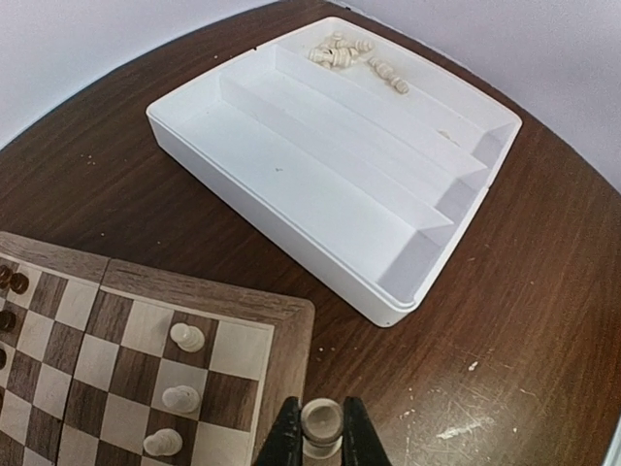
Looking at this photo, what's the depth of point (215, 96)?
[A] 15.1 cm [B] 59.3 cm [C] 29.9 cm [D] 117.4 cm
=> C
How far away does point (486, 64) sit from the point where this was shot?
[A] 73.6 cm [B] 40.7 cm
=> B
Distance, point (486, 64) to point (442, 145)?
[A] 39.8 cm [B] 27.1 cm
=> B
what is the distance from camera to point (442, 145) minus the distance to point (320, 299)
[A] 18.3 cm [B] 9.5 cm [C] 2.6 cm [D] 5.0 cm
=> D
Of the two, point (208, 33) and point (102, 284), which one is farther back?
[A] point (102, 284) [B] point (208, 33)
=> B
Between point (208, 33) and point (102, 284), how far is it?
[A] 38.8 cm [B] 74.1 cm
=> A
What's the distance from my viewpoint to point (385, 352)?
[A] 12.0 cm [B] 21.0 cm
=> B
